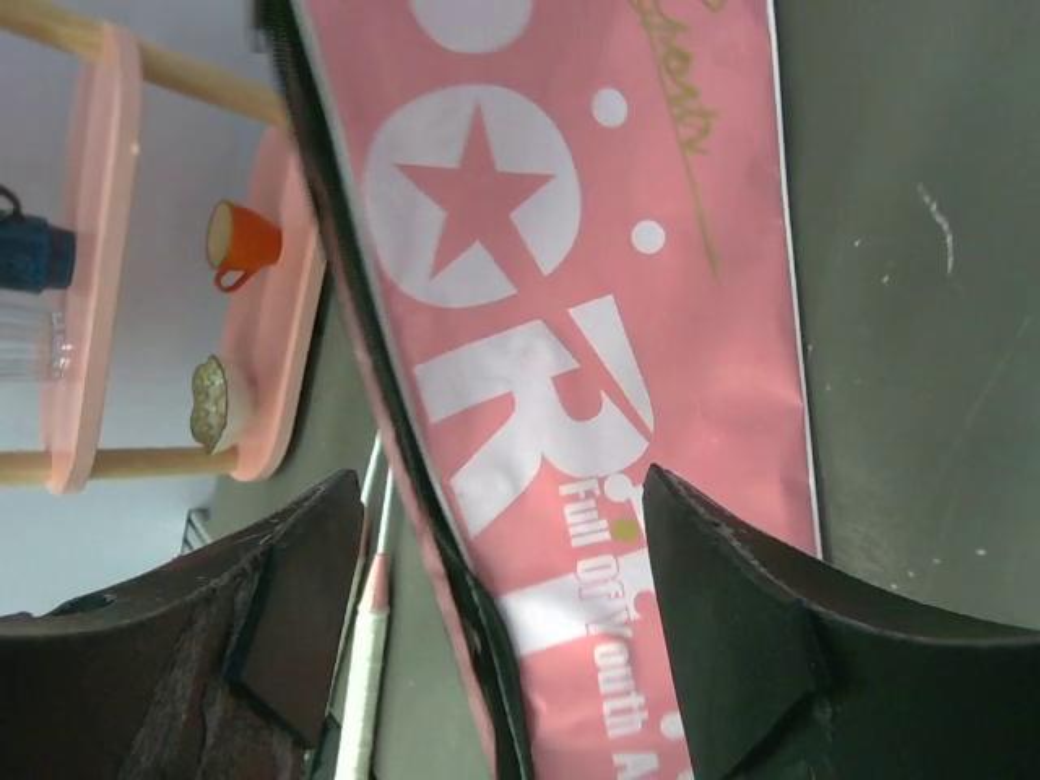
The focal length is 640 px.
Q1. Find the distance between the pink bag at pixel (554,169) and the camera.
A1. Roughly 10 inches.

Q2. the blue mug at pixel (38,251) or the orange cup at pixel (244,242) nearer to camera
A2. The blue mug is closest.

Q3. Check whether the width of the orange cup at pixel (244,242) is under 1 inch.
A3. No.

